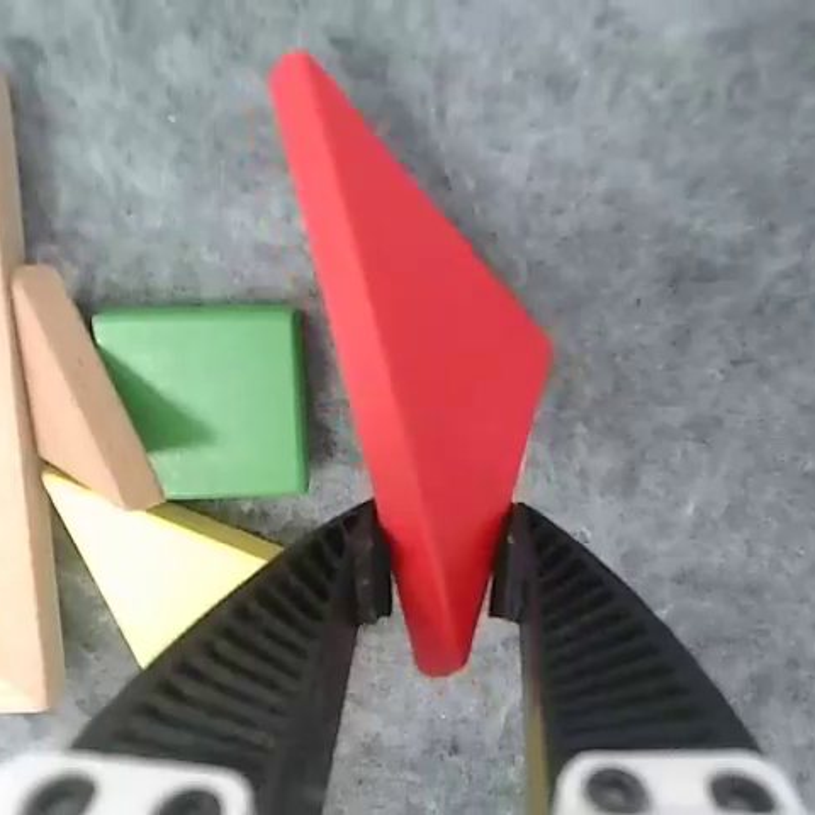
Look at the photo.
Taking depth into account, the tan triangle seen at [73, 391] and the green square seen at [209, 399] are 0.022 m apart.
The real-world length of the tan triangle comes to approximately 0.044 m.
